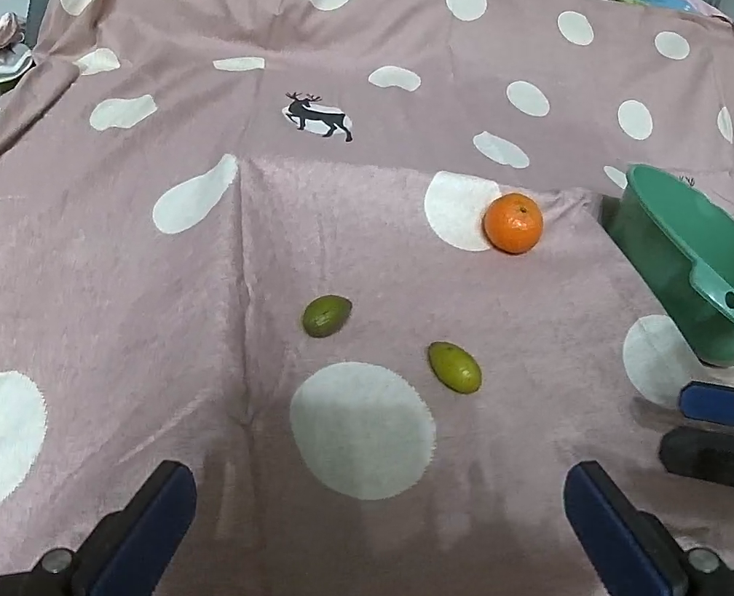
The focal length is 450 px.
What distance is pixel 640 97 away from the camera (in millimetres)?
592

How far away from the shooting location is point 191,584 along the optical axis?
10.7 cm

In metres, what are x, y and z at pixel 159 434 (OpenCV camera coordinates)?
(-0.075, 0.047, 0.142)

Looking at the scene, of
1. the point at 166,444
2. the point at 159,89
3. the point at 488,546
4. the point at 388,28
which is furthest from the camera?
the point at 388,28

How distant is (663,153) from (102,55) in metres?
0.83

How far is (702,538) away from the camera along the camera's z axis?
0.457 feet

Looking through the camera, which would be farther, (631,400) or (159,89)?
(159,89)

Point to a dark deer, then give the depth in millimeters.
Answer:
(318,116), 412 millimeters

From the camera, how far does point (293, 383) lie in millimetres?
200

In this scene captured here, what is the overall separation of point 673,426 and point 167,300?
0.29 meters

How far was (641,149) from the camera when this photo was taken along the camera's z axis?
59.7 cm

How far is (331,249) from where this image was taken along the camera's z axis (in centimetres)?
26.8

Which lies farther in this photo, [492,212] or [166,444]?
[492,212]

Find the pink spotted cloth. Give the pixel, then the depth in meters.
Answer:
(94, 314), 0.200 meters

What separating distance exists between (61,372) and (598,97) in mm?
755

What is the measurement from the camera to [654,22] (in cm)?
57.6

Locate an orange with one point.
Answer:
(512, 221)

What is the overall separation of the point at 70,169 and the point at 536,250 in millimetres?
362

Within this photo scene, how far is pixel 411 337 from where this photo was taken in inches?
9.45

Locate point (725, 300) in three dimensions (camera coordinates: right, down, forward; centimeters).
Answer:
(24.0, -0.5, 22.9)
